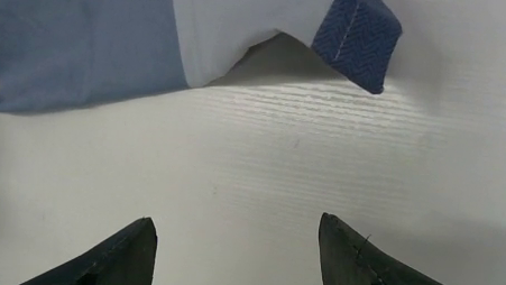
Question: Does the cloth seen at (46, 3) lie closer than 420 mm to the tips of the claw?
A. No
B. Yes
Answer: B.

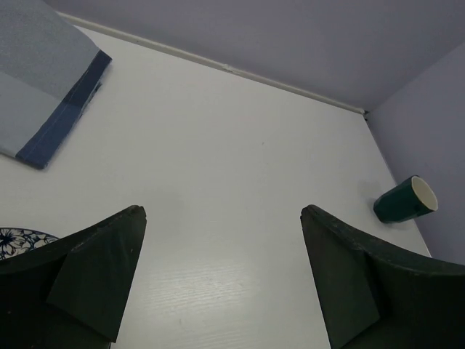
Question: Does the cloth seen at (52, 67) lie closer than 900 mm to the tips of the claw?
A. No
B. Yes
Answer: B.

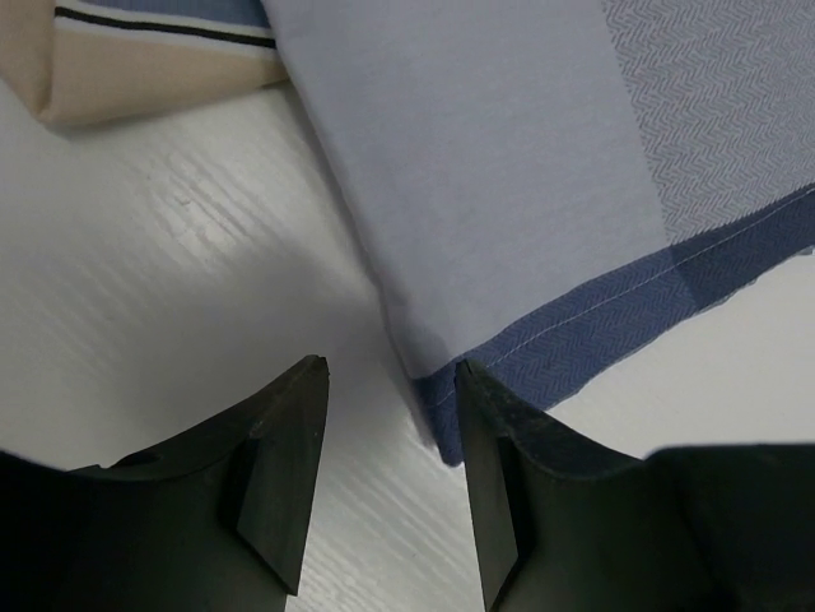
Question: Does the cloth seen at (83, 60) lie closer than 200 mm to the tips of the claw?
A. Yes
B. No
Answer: A.

